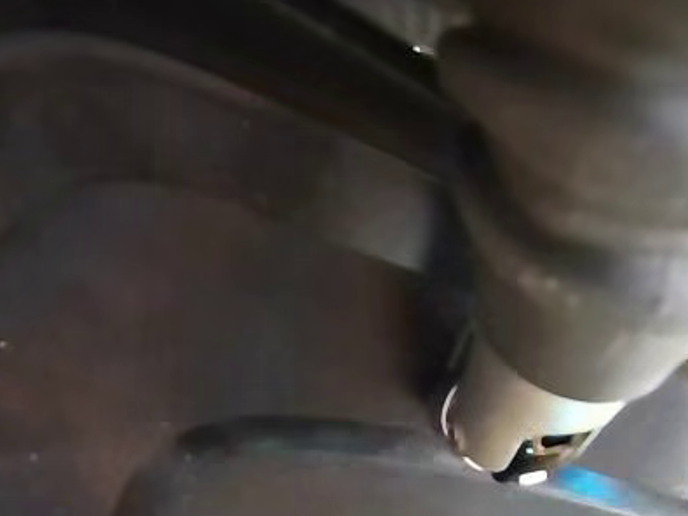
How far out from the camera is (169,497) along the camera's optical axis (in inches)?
4.28

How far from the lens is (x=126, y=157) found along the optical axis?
0.319 feet

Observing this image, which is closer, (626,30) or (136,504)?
(626,30)

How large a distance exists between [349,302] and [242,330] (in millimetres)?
21

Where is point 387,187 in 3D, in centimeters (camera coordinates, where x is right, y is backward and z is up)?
(0.8, -9.7, 1.3)

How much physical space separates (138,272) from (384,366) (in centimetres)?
4.9

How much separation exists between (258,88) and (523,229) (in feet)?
0.18

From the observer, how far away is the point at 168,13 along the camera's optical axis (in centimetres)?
8.7

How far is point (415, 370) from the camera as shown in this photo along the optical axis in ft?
0.34

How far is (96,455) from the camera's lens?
10.6 cm

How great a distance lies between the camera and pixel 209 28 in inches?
3.43

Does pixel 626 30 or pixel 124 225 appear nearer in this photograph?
pixel 626 30

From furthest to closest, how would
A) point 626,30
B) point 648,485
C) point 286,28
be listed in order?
point 648,485 → point 286,28 → point 626,30

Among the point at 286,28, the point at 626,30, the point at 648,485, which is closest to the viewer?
the point at 626,30

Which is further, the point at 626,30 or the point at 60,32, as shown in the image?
the point at 60,32

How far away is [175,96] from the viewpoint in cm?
9.4

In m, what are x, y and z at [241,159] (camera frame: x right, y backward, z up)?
(-0.018, -0.097, 0.017)

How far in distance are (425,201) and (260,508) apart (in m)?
0.07

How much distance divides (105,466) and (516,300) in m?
0.09

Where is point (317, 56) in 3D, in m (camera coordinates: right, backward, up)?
(-0.004, -0.087, 0.032)

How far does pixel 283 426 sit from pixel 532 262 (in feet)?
0.22

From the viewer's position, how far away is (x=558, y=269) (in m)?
0.06

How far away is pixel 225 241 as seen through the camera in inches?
3.98
